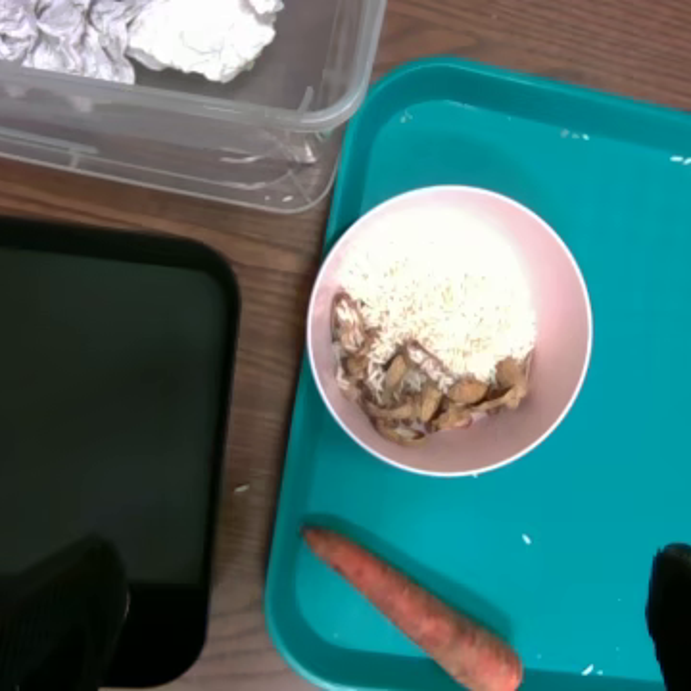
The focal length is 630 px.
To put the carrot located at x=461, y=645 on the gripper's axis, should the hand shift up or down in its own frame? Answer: Down.
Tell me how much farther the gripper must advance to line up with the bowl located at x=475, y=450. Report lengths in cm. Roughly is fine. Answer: 16 cm.
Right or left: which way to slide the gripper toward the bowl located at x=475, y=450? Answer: Right.
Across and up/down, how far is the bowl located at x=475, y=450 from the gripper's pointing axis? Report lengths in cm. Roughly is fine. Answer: Right: 4 cm and down: 9 cm.
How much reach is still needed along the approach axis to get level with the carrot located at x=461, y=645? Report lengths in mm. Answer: 126 mm.
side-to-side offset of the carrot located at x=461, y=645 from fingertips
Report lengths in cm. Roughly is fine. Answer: Right: 3 cm.
